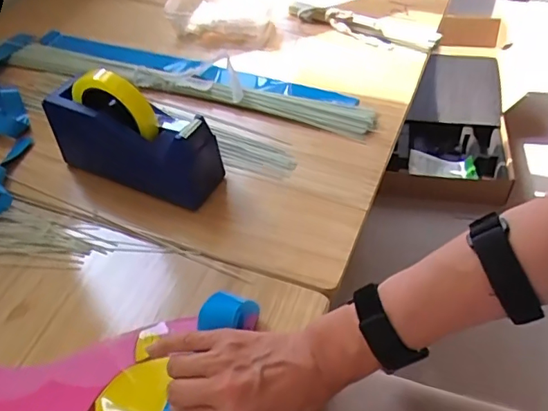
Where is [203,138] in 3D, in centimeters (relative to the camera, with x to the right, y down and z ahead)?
(-7.7, -7.3, 56.5)

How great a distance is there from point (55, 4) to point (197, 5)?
0.37m

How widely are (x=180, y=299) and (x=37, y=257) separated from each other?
0.17 meters

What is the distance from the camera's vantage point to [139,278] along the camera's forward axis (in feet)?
1.78

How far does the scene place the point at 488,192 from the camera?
1228mm

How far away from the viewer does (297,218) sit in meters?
0.58

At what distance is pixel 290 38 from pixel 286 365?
25.37 inches

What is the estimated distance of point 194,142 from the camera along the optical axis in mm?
555

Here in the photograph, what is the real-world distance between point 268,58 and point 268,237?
1.335 ft

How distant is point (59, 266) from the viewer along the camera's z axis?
0.55 meters

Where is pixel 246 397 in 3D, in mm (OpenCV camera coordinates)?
(-20, 141, 380)

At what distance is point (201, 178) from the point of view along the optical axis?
579mm

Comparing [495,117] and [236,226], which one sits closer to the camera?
[236,226]

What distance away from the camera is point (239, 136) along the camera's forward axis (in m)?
0.68

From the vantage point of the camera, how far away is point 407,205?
1.26 metres

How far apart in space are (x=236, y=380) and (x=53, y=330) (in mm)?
228

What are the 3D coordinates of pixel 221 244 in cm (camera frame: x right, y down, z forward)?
(-5.7, 4.2, 55.8)

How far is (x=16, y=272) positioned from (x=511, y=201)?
1.13 m

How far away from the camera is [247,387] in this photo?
1.255 ft

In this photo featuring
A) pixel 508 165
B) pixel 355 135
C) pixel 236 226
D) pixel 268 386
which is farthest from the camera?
pixel 508 165

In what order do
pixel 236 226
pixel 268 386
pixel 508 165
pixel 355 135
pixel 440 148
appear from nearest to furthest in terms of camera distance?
pixel 268 386 → pixel 236 226 → pixel 355 135 → pixel 508 165 → pixel 440 148

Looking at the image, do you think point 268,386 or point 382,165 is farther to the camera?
point 382,165

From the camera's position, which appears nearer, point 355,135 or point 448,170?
point 355,135
